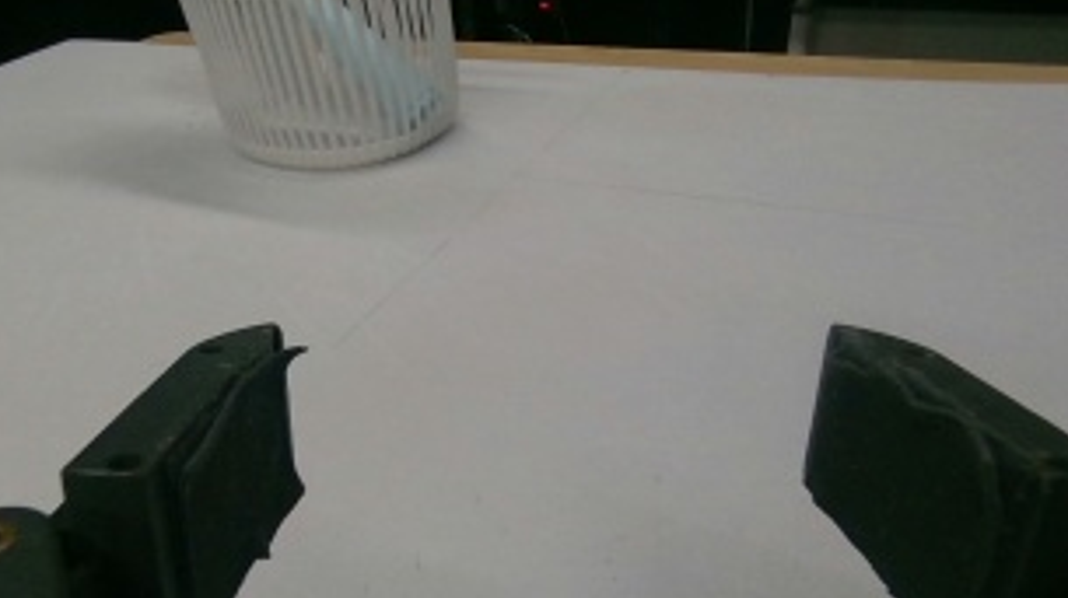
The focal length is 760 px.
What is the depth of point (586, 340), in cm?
23.7
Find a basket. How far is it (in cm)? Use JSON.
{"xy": [323, 29], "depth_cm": 31.6}
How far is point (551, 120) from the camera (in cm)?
38.5
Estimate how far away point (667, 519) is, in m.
0.179
